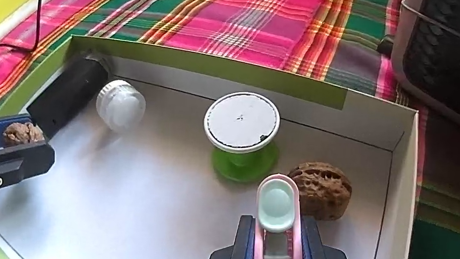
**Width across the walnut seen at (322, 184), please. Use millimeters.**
I'd estimate 23 millimeters.

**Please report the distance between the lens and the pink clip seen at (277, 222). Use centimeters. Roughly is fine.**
11 centimeters from the camera.

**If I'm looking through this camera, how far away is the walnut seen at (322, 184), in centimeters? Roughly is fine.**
Maybe 12 centimeters.

